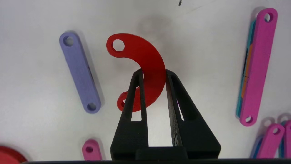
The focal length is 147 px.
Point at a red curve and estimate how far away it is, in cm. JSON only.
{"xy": [141, 55], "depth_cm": 11.6}
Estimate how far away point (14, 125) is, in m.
0.167
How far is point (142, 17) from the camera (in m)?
0.151
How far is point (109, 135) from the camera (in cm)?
17.7
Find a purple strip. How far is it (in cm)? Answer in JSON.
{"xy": [79, 72], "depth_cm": 15.1}
